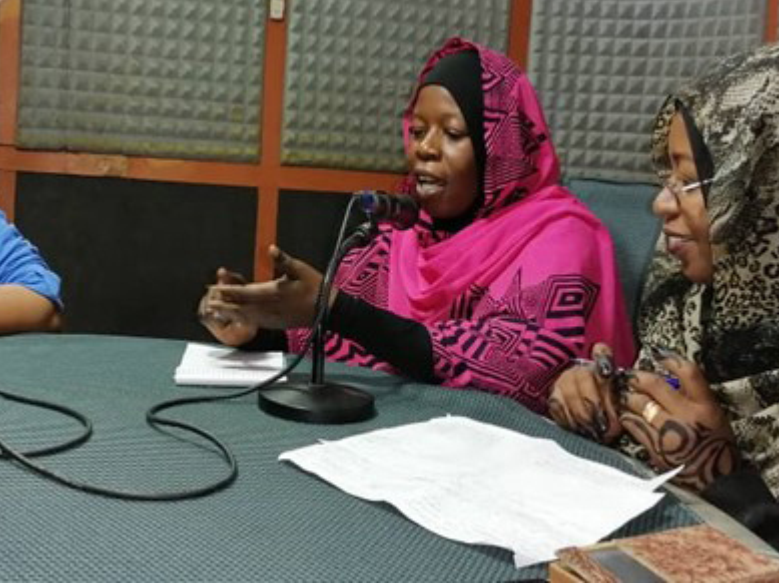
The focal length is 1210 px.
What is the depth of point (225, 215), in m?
3.250
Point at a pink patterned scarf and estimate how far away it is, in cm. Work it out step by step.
Location: (497, 263)
Edges: (481, 387), (517, 71)
Span in the image = √((517 − 481)² + (387 − 71)²) = 318 px
Real span ≈ 61.3 cm
Depth = focal length × real span / span in the image = 1210 × 61.3 / 318 = 233.2 cm
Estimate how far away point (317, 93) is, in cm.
326.9
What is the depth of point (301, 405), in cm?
171.8
